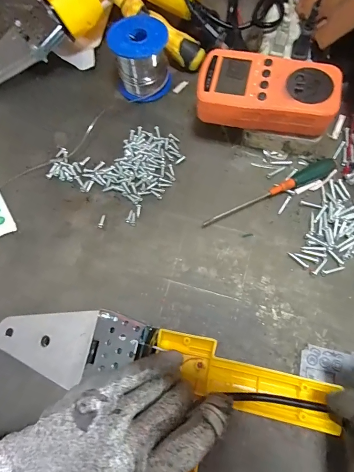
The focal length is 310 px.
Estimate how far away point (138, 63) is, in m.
0.328
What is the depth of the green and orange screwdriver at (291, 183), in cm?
31.7
